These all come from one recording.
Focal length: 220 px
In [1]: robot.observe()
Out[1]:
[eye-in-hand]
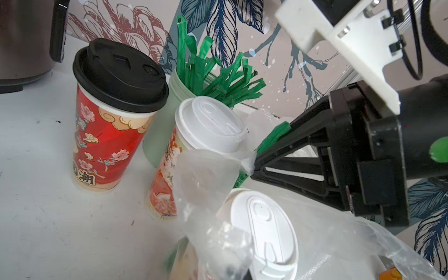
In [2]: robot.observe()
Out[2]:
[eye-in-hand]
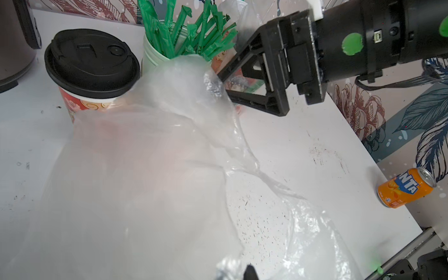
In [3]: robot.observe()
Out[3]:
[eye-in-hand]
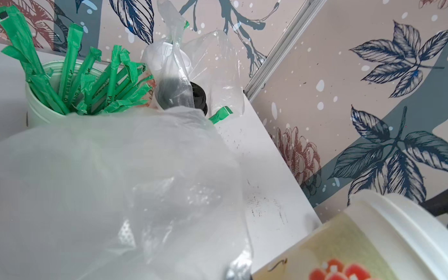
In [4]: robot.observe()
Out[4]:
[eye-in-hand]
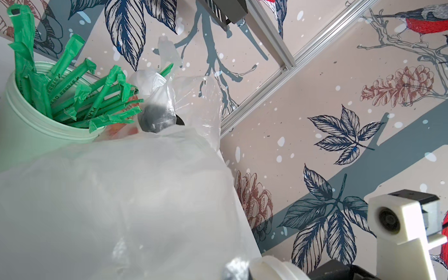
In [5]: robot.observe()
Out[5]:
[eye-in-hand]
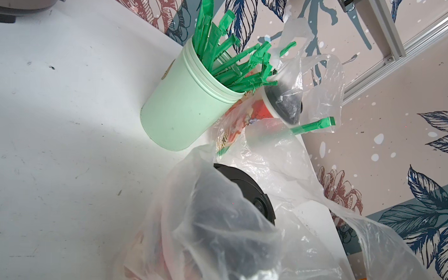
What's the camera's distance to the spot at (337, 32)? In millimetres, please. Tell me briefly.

684 millimeters from the camera.

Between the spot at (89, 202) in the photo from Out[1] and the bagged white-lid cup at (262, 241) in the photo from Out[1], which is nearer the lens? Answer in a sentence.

The nearer one is the bagged white-lid cup at (262, 241) in the photo from Out[1].

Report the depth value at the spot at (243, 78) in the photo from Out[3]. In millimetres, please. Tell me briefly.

Approximately 906 millimeters.

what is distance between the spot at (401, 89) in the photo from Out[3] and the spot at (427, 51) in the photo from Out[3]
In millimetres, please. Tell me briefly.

About 88 millimeters, straight-line.

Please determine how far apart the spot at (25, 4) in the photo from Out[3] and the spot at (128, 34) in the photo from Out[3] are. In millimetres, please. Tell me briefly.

About 195 millimeters apart.

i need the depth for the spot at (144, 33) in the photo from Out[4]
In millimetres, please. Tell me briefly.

607 millimeters or so.

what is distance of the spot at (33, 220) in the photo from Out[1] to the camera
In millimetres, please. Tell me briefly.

Approximately 254 millimeters.

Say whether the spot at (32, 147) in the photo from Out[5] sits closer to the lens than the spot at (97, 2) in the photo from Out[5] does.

Yes.

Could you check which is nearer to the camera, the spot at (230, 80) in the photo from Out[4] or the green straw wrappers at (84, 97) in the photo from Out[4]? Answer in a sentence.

The closer one is the green straw wrappers at (84, 97) in the photo from Out[4].

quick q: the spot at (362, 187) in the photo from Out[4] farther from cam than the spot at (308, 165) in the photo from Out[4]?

No.

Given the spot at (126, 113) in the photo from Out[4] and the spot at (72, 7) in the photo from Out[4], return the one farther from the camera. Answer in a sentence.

It would be the spot at (72, 7) in the photo from Out[4].

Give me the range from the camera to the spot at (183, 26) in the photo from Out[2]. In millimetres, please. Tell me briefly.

Roughly 387 millimeters from the viewpoint.

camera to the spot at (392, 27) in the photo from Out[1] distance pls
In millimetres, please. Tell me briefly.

126 millimeters from the camera.

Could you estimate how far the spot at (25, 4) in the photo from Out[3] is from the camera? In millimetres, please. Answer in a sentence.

The spot at (25, 4) in the photo from Out[3] sits about 474 millimeters away.

